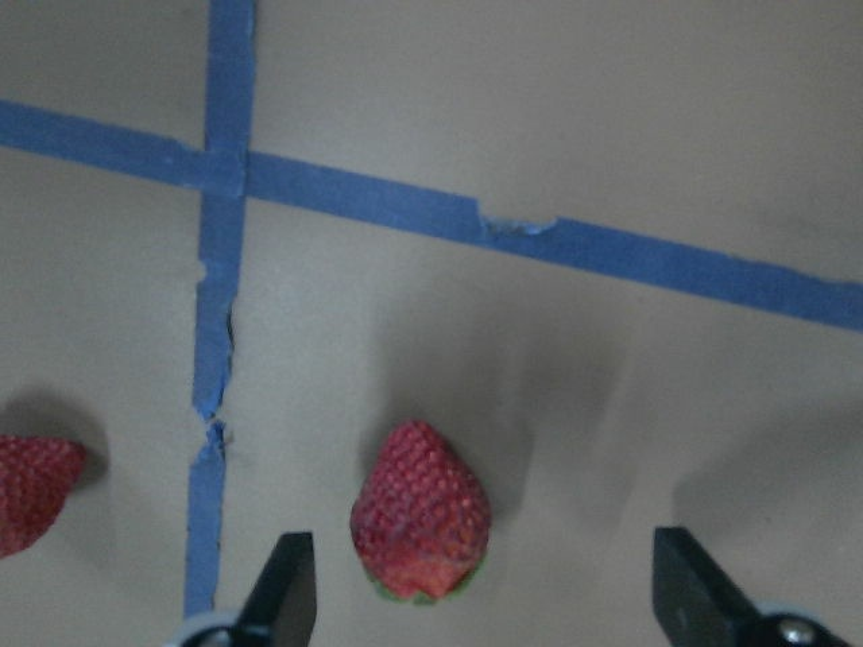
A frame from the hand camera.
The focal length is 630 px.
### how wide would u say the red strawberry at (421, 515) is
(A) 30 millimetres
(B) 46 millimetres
A

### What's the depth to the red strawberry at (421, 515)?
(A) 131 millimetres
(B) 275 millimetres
A

